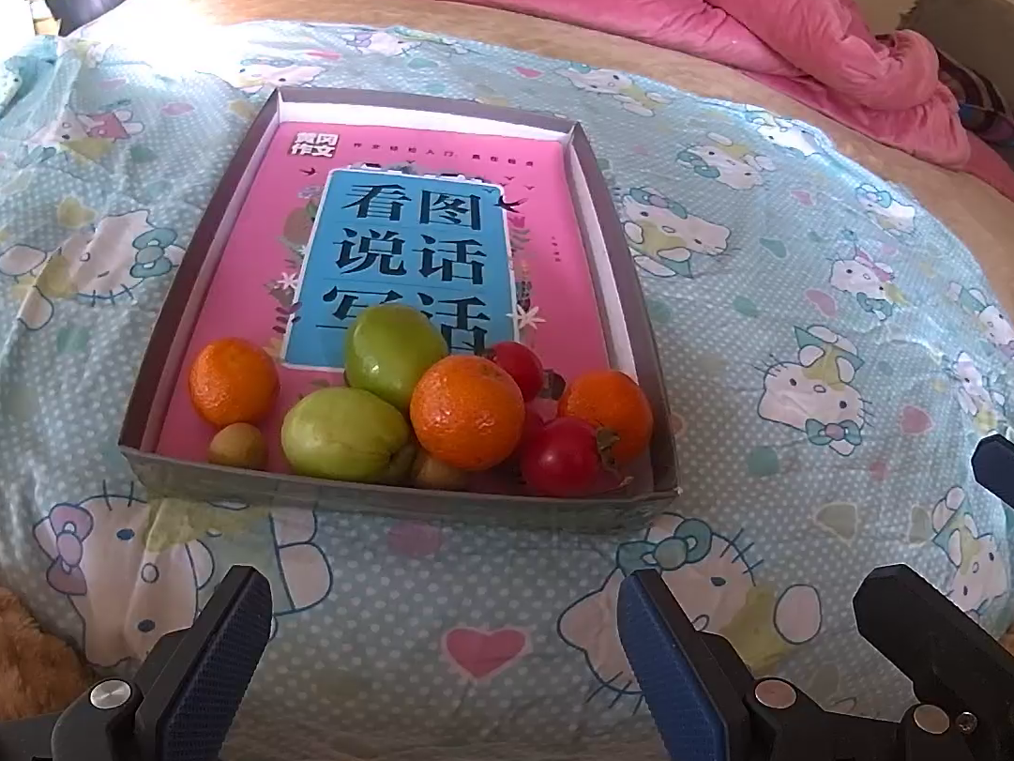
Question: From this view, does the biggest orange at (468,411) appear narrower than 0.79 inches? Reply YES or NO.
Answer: NO

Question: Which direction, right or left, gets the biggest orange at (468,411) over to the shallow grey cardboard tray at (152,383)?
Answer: left

